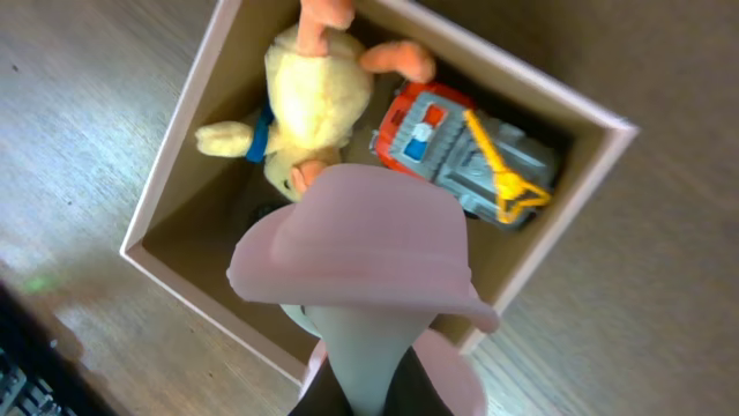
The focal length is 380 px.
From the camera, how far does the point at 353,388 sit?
0.208ft

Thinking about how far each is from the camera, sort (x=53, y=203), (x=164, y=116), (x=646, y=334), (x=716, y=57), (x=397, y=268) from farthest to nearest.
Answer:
(x=53, y=203)
(x=164, y=116)
(x=646, y=334)
(x=716, y=57)
(x=397, y=268)

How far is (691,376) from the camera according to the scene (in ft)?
0.808

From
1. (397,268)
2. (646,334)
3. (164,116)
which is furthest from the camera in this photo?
(164,116)

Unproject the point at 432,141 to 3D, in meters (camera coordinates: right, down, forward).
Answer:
(0.035, -0.034, 0.196)

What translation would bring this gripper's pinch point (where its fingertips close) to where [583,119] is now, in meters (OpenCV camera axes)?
(0.098, -0.074, 0.073)

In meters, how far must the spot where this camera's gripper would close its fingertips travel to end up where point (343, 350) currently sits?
0.030

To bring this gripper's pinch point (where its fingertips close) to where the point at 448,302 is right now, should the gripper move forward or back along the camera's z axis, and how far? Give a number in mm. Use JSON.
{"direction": "back", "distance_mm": 28}

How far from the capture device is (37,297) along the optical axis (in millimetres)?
377

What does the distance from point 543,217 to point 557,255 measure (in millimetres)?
90

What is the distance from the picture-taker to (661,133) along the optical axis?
0.232 m

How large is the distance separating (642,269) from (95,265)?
45.4 cm

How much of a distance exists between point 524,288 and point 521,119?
117 mm

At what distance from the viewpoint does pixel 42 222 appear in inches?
14.26

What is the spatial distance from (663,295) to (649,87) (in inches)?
5.29

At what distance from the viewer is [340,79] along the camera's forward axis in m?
0.207

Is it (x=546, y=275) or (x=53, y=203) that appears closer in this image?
(x=546, y=275)

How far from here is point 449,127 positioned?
7.68 inches

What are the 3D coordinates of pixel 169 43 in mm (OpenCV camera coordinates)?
(-161, -134, 304)

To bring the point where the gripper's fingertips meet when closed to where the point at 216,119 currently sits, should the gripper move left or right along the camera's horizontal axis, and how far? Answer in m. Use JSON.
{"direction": "left", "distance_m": 0.088}

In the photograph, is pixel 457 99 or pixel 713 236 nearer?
pixel 457 99

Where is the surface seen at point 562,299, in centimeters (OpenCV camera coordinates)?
(13.7, 6.5, 25.9)

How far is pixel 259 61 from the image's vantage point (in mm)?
223

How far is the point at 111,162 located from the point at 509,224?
337 millimetres

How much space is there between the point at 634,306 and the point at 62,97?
1.614ft

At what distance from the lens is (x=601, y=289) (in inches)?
9.93
